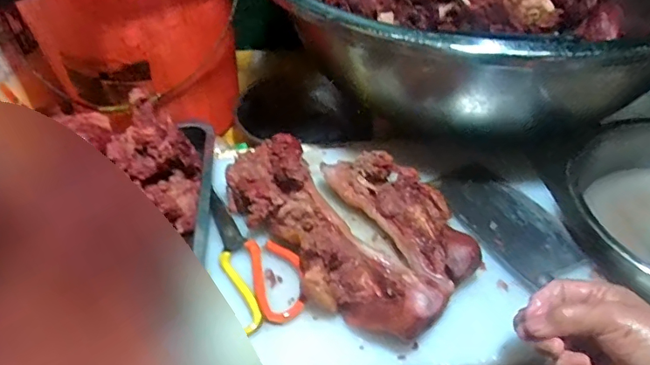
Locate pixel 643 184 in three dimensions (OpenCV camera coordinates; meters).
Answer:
(0.426, 0.003, 0.655)

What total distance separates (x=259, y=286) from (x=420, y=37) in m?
0.299

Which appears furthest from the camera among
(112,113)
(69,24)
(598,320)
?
(112,113)

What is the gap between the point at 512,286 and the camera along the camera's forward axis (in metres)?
0.510

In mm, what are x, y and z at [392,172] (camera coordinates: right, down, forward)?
(82, -12, 592)

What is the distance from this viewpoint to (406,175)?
58.1cm

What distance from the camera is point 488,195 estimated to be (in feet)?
1.940

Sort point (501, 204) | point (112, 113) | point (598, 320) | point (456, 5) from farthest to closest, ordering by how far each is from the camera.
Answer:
point (456, 5), point (112, 113), point (501, 204), point (598, 320)

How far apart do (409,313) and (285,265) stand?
0.510 feet

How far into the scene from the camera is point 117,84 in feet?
2.375

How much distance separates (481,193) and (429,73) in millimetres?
162

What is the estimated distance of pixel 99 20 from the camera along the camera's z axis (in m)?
0.656

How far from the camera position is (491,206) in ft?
1.909

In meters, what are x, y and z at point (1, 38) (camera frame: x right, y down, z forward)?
(-0.532, -0.236, 0.805)

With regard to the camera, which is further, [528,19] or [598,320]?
[528,19]

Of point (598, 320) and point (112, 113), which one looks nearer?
point (598, 320)

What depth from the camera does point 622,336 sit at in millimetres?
343

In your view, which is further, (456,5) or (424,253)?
(456,5)

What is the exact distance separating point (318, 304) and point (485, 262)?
192mm

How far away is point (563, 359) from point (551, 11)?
0.631 m

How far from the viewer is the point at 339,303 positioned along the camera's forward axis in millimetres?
470

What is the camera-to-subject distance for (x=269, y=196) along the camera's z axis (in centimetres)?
53.5

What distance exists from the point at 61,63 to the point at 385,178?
50.5 centimetres
